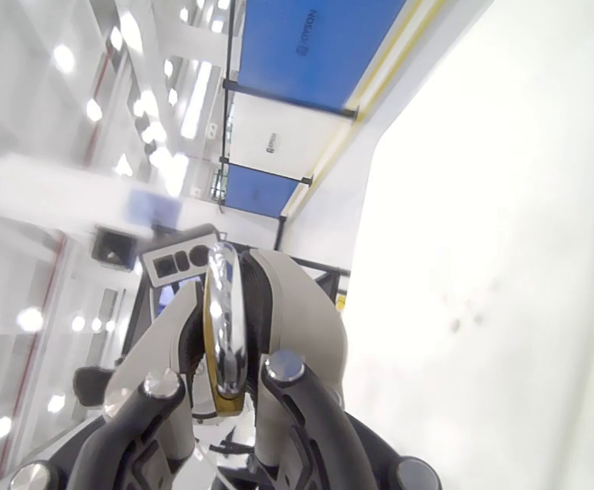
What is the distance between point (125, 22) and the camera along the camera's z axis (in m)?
3.925

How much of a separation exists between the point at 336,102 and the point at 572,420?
10.959 feet

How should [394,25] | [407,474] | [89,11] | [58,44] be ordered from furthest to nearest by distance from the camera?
[89,11] → [58,44] → [394,25] → [407,474]

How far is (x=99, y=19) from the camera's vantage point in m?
3.853

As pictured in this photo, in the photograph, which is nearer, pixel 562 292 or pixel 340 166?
pixel 562 292

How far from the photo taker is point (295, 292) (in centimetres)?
10.7

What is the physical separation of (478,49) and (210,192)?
4.919 metres

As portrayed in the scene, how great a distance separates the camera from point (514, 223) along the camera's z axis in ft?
0.934

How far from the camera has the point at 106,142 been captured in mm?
4355

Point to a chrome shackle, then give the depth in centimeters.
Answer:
(223, 331), 9.6 centimeters

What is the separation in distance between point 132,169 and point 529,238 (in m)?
5.296

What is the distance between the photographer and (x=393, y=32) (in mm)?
2576

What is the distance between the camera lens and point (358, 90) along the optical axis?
3.122 m

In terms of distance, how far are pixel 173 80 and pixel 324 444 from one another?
586.9 cm

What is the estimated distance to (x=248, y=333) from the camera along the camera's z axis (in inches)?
4.10

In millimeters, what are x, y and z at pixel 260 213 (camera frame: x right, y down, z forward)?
(-510, -421, 5213)

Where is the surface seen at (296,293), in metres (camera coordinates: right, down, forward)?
(0.000, 0.014, 0.107)

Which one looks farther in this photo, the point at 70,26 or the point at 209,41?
the point at 209,41
